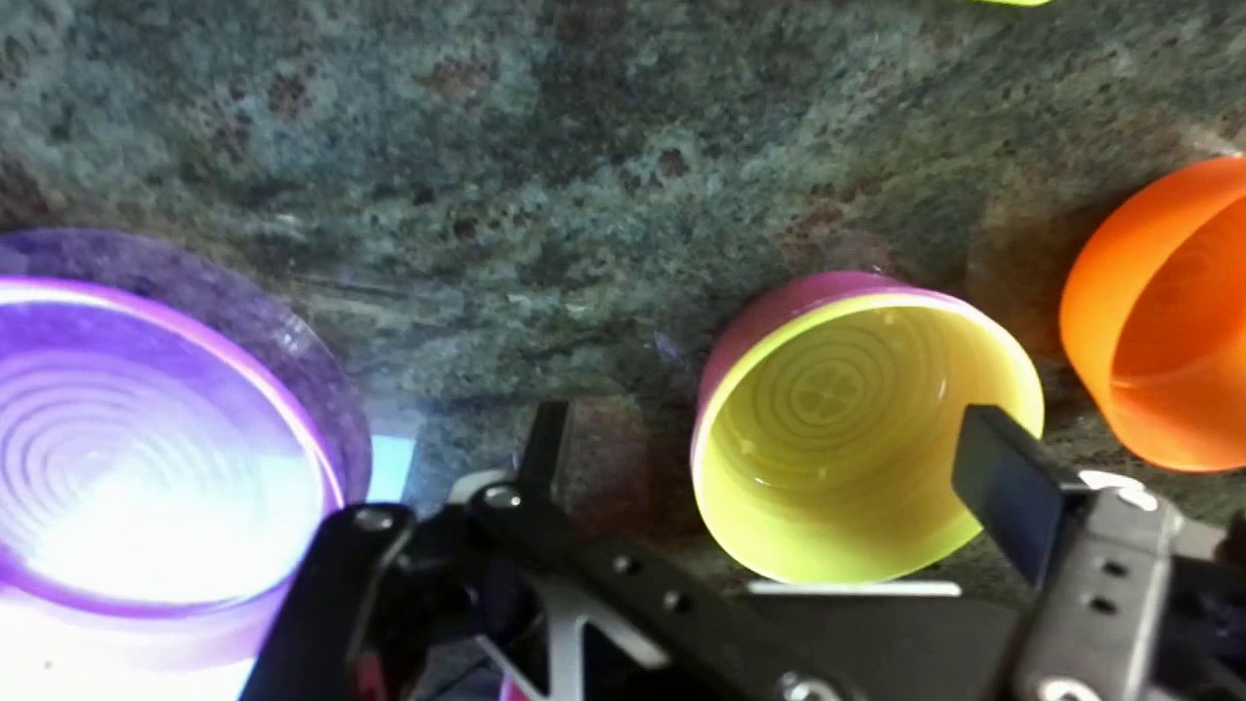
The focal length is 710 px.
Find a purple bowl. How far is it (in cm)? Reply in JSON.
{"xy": [170, 485], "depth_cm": 28.4}
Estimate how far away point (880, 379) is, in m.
0.283
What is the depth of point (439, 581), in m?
0.111
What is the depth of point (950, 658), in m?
0.086
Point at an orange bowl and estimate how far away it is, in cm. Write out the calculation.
Location: (1161, 410)
Endpoints: (1153, 183), (1153, 462)
Apparent span = 462 - 183 = 279 px
Real span ≈ 10.4 cm
Depth = focal length * real span / apparent span = 710 * 10.4 / 279 = 26.5 cm
